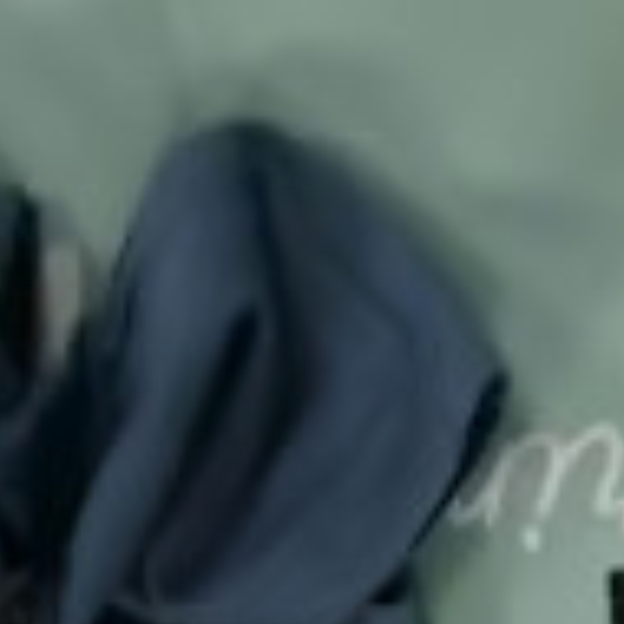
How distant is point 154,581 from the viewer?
0.288m

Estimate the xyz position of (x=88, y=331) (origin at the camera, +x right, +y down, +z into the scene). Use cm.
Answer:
(-4.7, 0.4, 31.4)

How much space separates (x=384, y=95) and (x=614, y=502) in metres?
0.079

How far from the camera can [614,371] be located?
0.244 m

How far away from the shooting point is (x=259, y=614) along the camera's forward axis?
0.281m

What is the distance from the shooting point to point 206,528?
28.6 centimetres

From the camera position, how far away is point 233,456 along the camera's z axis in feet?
0.928

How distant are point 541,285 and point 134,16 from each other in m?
0.099

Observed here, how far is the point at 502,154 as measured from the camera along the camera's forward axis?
9.78 inches

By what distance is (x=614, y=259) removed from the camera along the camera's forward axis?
0.241m

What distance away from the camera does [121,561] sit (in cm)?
28.4

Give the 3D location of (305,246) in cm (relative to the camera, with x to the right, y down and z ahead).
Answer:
(-0.1, -1.2, 27.5)

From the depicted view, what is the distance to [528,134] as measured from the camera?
244 millimetres

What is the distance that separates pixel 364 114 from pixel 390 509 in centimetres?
7.0

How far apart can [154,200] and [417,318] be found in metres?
0.060

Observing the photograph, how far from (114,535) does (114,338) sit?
0.041 m

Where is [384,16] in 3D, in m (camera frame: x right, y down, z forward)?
(0.012, -0.050, 0.257)

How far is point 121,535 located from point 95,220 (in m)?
0.068
